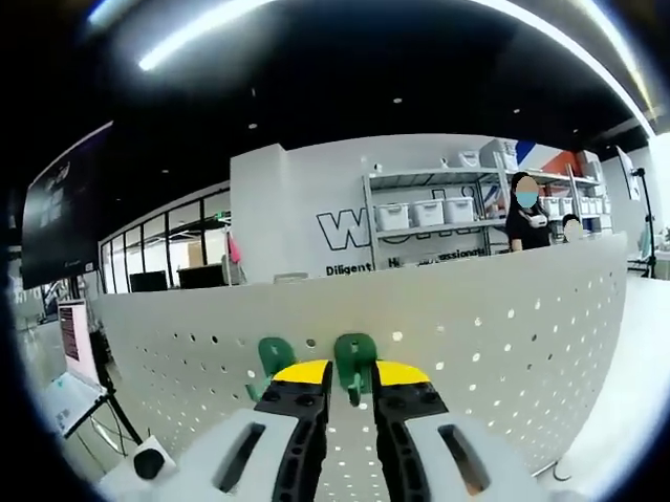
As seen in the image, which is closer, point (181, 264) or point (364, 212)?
point (364, 212)

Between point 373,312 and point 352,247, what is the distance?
2499 mm

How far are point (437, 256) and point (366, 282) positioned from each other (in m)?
2.564

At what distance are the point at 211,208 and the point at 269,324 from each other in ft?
13.365

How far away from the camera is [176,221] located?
3.589m

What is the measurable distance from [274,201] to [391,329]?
2.667 m

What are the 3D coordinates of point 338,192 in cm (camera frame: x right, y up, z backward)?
(3.4, 70.8, -261.6)

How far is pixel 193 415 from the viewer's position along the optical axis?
0.150 meters

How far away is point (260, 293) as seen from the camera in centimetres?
12.9

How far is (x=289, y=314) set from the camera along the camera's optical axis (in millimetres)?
126

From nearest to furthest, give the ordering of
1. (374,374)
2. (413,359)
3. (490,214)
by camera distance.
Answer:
(374,374) < (413,359) < (490,214)

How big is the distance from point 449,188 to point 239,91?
2.684 meters

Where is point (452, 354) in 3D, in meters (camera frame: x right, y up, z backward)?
(0.071, -0.064, -0.111)

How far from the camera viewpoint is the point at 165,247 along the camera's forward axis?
3.587 meters

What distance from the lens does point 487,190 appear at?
2.378 meters

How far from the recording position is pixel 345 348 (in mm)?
119

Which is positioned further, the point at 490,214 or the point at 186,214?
the point at 186,214

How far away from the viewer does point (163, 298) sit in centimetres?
14.5

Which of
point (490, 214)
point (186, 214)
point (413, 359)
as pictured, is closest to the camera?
point (413, 359)

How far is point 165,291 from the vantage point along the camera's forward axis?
145 mm

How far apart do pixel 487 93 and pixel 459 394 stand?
2.953 meters

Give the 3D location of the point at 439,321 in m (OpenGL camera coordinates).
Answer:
(0.060, -0.040, -0.113)

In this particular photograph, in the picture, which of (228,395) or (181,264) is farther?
(181,264)
